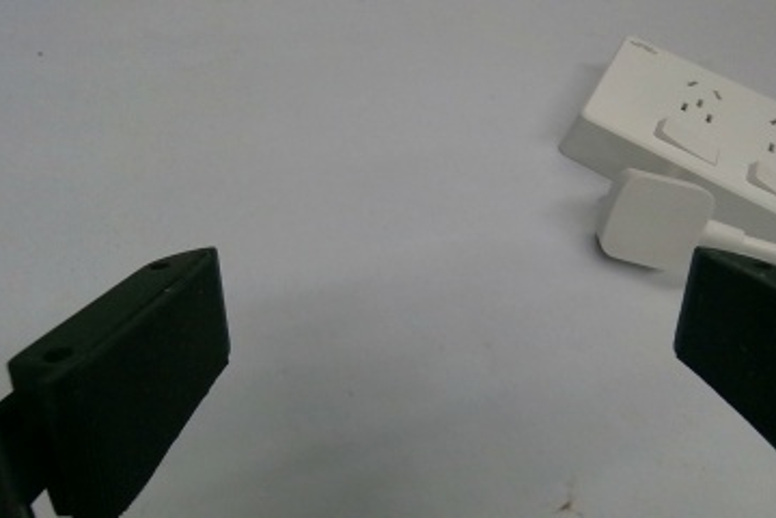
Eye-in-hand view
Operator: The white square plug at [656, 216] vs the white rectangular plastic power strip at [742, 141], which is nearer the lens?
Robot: Going with the white square plug.
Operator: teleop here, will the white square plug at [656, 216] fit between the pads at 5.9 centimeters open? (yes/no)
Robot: yes
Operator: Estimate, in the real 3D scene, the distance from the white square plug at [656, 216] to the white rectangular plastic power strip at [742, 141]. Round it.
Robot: Looks like 8 centimeters.
